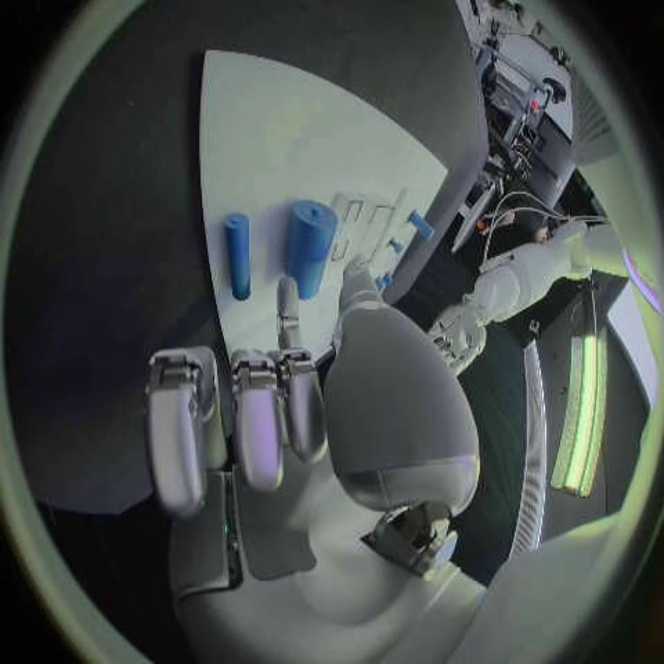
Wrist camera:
(1) the depth at the spot at pixel (260,215)?
Solution: 11.2 cm
(2) Do you see a thick blue cylinder anywhere? (Y/N)
Solution: Y
(3) The spot at pixel (325,256) to the spot at pixel (396,220), how far?
Solution: 16.8 cm
